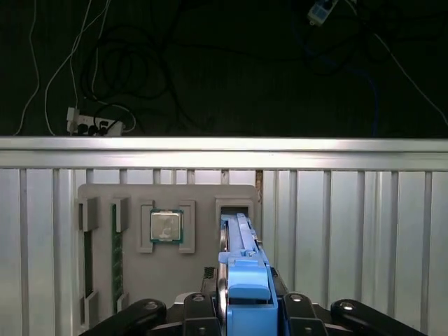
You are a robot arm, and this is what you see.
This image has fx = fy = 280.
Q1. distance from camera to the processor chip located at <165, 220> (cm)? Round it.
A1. approximately 30cm

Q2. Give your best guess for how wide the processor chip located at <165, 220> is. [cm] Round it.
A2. approximately 3cm

